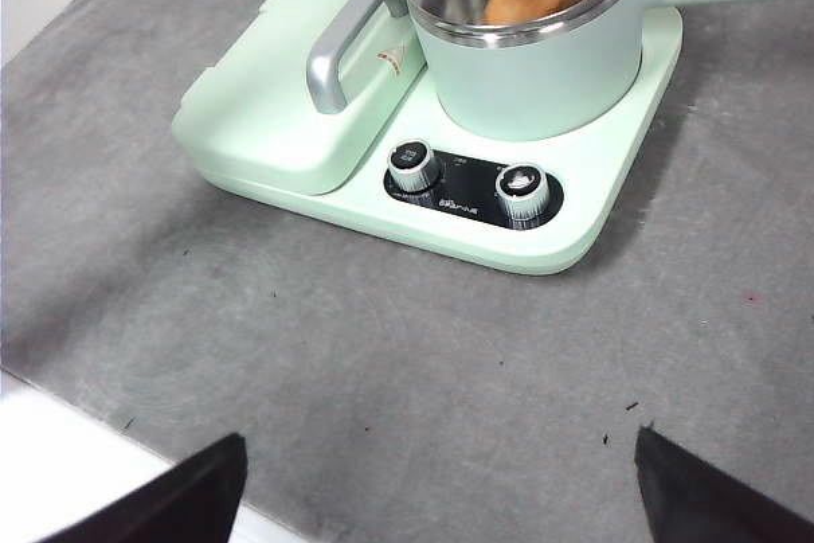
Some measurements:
Q: how far should the hand go to the side and up or down to be in front of the lid at pixel x=249, y=122
Answer in a sentence.
A: To point right at the lid at pixel x=249, y=122, I need to shift 148 mm to the left and 34 mm up.
Q: Moving forward 300 mm along where it's aimed, does the hand stay short of the lid at pixel x=249, y=122? Return a boolean.
A: True
Q: Lateral offset, tool tip to the knob at pixel x=413, y=165? Answer in a sentence.
A: The sideways correction needed to align the end effector with the knob at pixel x=413, y=165 is 19 mm to the left.
Q: For a straight-on approach to the pot at pixel x=532, y=79, what lateral and vertical repositioning does the gripper need first? Answer in a sentence.
A: Relative to where the gripper currently aims, the pot at pixel x=532, y=79 lies 58 mm to the right and 66 mm up.
